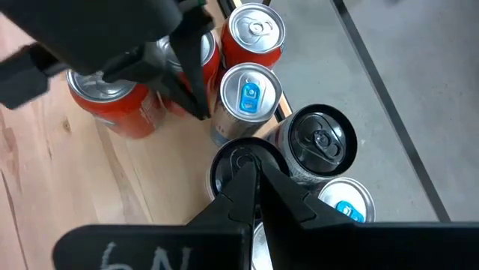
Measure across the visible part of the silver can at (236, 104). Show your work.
True span: about 4.5 cm
Edges: (218, 98), (271, 116)
Apparent span = sqrt((271 - 218)^2 + (116 - 98)^2) = 56 px
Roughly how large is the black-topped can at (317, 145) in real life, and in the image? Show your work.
True span: about 5.2 cm
Edges: (295, 113), (338, 174)
Apparent span = sqrt((338 - 295)^2 + (174 - 113)^2) = 75 px
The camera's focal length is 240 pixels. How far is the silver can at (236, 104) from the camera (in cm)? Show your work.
Distance from the camera = focal length * true span / apparent span = 240 * 4.5 / 56 = 19.3 cm
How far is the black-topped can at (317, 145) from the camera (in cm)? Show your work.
Distance from the camera = focal length * true span / apparent span = 240 * 5.2 / 75 = 16.6 cm
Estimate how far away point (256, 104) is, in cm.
19.4
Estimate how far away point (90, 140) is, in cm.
33.1
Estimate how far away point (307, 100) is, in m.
1.354
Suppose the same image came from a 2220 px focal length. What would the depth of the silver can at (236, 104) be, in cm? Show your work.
Distance from the camera = focal length * true span / apparent span = 2220 * 4.5 / 56 = 178.4 cm
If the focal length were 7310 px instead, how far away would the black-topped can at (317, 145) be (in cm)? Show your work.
Distance from the camera = focal length * true span / apparent span = 7310 * 5.2 / 75 = 506.8 cm
